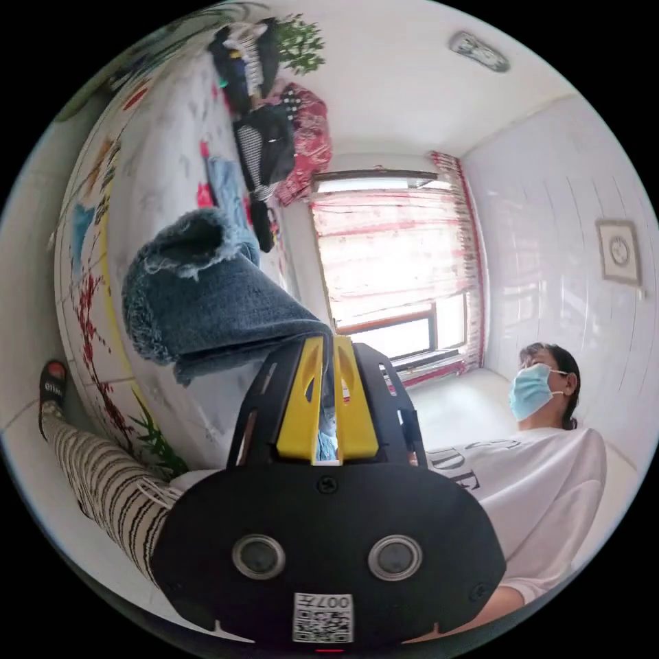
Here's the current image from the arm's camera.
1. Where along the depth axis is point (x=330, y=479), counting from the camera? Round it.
Close to 5 centimetres.
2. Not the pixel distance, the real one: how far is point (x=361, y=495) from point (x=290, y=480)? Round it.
It's about 2 centimetres.
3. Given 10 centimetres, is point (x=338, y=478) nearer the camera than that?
Yes
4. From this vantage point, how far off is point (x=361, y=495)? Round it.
Approximately 4 centimetres.
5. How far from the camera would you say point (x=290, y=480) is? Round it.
Depth: 5 centimetres.
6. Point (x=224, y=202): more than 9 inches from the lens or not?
Yes
